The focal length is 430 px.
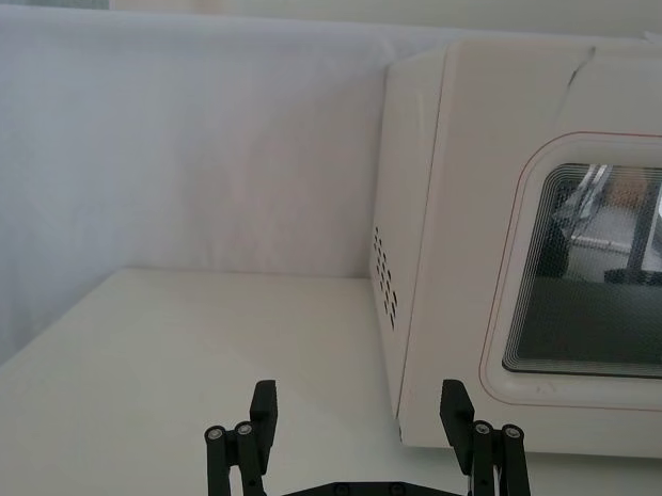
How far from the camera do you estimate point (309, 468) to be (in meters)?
0.281

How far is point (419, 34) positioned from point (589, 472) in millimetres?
418

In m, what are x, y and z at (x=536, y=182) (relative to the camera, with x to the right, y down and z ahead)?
(0.101, -0.032, 0.206)

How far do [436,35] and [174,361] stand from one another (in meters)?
0.413

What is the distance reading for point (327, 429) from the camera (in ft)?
1.027

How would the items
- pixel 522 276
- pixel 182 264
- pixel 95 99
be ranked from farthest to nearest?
pixel 182 264
pixel 95 99
pixel 522 276

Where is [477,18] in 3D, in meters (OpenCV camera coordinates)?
(0.184, -0.289, 0.526)

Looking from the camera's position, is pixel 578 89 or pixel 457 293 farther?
pixel 457 293

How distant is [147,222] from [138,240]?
0.028 meters

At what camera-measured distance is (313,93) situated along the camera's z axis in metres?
0.461

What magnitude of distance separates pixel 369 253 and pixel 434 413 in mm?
280

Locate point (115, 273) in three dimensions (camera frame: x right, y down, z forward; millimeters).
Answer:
(-263, 31, 518)

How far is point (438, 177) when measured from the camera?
21.1 cm

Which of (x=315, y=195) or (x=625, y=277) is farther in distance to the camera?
(x=315, y=195)

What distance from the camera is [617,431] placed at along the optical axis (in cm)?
25.7

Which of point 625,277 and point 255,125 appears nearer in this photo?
point 625,277

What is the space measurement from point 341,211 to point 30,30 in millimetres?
381

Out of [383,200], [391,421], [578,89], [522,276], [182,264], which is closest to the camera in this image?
[578,89]

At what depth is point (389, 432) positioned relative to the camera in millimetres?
313

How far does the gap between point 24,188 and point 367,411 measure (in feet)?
1.542

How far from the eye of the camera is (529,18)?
529mm

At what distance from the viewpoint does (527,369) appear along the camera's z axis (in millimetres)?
250

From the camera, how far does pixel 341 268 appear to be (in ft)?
1.753
